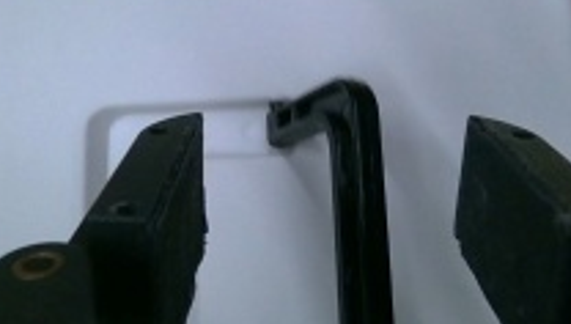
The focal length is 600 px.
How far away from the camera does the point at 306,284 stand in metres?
0.17

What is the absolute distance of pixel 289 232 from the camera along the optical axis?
6.69 inches

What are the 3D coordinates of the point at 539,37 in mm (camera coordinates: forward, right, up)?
(171, 73, 36)

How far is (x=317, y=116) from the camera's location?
142 mm

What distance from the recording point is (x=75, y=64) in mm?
172

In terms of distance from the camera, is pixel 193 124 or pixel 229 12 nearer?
pixel 193 124

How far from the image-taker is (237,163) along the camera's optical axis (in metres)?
0.17

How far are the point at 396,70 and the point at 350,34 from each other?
17mm

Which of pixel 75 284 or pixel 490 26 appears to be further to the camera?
pixel 490 26

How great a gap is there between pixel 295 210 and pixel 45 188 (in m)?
0.07

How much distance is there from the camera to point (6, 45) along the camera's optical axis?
17.4 cm

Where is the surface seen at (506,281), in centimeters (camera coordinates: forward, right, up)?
(8.7, 3.1, -1.7)

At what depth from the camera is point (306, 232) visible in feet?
0.56

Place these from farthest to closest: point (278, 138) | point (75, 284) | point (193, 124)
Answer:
point (278, 138) → point (193, 124) → point (75, 284)

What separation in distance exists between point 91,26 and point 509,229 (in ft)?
0.44

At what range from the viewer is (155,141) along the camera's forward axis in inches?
3.66
